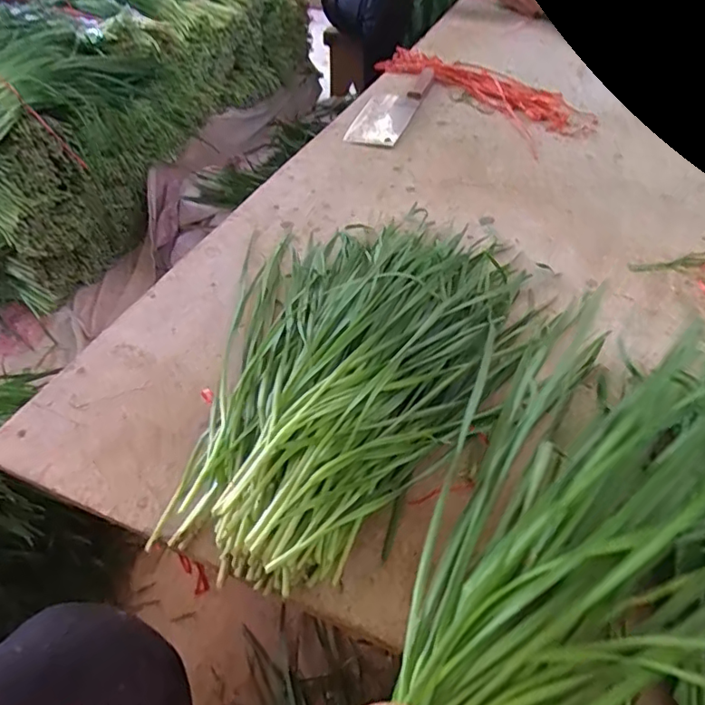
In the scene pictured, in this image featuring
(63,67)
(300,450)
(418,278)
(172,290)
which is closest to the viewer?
(300,450)

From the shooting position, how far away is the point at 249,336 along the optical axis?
0.564m

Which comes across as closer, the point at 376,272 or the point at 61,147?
the point at 376,272

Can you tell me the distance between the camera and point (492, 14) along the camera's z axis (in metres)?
1.259

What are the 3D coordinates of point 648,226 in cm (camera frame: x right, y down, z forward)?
(37.2, -15.9, 70.3)

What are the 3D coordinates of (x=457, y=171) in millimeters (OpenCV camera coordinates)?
(150, -259, 800)

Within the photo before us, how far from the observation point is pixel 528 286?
62.3cm

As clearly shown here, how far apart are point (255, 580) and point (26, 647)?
0.142m

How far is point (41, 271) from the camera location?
1181 mm

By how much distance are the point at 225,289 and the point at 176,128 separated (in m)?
0.817

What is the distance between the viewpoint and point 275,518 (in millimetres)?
368

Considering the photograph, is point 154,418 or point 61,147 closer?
point 154,418

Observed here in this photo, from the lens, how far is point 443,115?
0.931m

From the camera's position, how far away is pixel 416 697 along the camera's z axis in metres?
0.279

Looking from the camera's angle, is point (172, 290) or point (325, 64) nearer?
point (172, 290)

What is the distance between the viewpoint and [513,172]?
796 mm

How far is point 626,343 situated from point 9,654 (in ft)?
1.821

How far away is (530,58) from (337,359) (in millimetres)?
918

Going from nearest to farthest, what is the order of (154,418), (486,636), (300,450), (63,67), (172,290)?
(486,636) → (300,450) → (154,418) → (172,290) → (63,67)

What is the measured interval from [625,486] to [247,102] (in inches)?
54.73

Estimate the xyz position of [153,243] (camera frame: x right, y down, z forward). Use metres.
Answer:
(-0.450, -0.247, 1.262)

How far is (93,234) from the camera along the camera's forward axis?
1223 mm

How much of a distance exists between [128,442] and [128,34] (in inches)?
37.60
